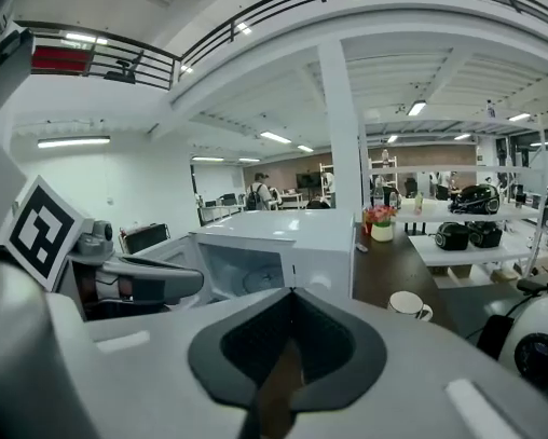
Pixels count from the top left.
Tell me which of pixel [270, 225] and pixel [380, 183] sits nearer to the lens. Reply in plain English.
Going with pixel [270, 225].
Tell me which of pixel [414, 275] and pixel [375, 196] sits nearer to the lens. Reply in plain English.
Going with pixel [414, 275].
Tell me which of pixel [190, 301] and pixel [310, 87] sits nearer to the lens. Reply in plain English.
Going with pixel [190, 301].
